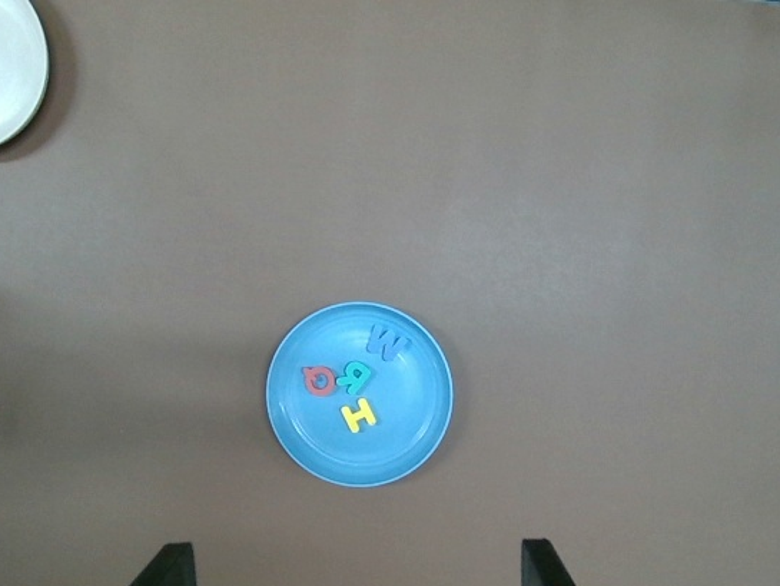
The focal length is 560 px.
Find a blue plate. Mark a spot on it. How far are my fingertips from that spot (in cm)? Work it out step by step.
Where the fingertips would meet: at (360, 548), depth ≈ 16.4 cm
Blue plate: at (359, 387), depth ≈ 60.2 cm
Ahead = object depth - fingertip depth = 60.2 - 16.4 = 43.8 cm
Right of the fingertips ≈ -2.9 cm
Down from the fingertips ≈ -1.5 cm
Straight-line distance = √(ahead² + right² + down²) = √(43.8² + (-2.9)² + (-1.5)²) = 43.9 cm
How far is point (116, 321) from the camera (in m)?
0.611
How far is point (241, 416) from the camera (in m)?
0.615
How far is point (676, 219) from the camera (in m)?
0.587
